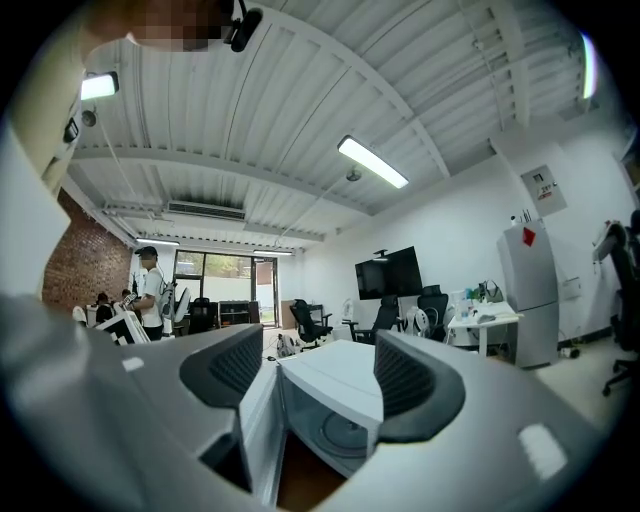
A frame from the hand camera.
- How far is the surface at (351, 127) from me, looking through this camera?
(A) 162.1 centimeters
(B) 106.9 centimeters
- (A) 162.1 centimeters
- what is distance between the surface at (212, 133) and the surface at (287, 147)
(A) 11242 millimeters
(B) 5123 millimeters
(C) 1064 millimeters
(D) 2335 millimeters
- (C) 1064 millimeters
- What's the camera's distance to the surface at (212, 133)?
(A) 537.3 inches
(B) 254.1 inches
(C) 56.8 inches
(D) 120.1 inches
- (C) 56.8 inches
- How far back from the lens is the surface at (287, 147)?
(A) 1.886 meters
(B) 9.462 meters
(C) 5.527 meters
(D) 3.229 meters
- (A) 1.886 meters
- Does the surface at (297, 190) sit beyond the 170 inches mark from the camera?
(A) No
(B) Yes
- (A) No
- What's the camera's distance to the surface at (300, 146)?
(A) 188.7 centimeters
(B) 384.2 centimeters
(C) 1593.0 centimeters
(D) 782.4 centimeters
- (A) 188.7 centimeters
